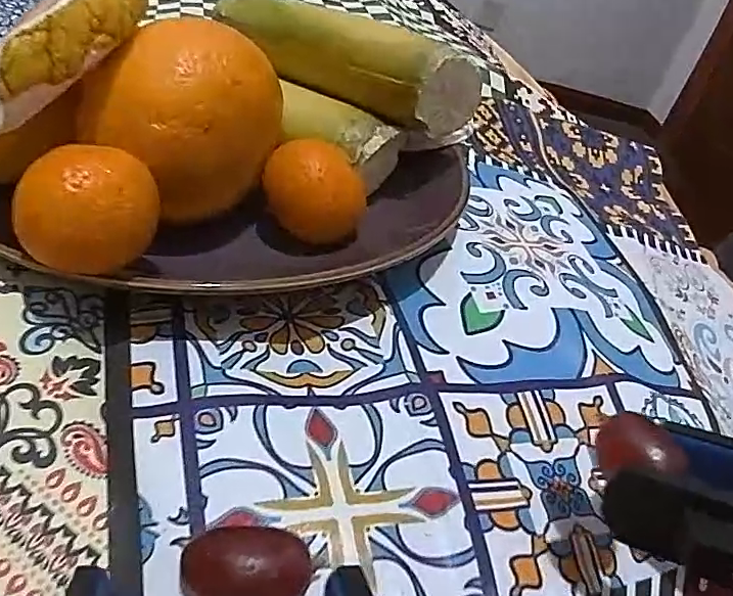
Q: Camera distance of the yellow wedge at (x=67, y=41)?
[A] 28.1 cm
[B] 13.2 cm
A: [B]
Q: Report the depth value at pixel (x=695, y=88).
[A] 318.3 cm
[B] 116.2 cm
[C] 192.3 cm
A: [C]
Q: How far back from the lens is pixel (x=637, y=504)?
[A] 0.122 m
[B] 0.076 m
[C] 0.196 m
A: [A]
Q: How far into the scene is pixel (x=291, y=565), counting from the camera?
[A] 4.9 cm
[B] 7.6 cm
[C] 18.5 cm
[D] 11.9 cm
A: [D]
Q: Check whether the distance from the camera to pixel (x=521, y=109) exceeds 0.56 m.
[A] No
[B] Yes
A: [A]
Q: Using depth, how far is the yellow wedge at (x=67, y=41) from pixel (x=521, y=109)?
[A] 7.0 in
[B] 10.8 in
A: [B]
